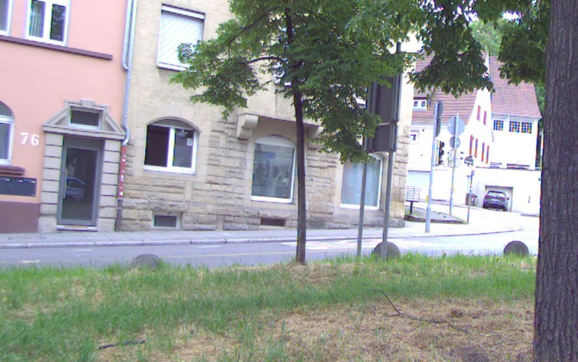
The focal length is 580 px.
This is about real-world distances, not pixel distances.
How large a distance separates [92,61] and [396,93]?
10518 mm

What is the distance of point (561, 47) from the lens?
3.92m

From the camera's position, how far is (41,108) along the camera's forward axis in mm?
16492

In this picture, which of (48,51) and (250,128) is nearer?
(48,51)

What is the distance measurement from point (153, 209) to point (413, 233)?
7.99 metres

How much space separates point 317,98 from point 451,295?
115 inches

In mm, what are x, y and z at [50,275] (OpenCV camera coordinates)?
(-2846, 1096, 7294)

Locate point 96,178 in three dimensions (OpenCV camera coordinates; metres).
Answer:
(-5.44, -0.06, 17.29)

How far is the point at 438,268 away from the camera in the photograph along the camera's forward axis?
8.06m

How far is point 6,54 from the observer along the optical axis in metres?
16.1

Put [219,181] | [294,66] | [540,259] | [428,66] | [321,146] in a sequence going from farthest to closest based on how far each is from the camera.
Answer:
[219,181] → [321,146] → [294,66] → [428,66] → [540,259]

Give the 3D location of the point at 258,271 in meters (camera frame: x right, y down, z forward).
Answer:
(-0.36, 1.08, 7.25)

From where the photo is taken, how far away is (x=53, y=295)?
5879 millimetres

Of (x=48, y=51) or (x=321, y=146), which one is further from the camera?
(x=48, y=51)

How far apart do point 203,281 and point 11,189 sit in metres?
11.4

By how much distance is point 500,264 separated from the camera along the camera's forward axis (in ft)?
26.9

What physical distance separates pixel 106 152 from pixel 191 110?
2.75m

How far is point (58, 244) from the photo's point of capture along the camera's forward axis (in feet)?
45.1

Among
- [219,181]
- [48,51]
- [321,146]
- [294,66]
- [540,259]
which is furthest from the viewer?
[219,181]

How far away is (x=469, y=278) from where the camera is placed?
654cm

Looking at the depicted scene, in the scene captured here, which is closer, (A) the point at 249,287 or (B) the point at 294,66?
(A) the point at 249,287

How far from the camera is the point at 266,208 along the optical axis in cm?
1909

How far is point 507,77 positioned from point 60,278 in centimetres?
553
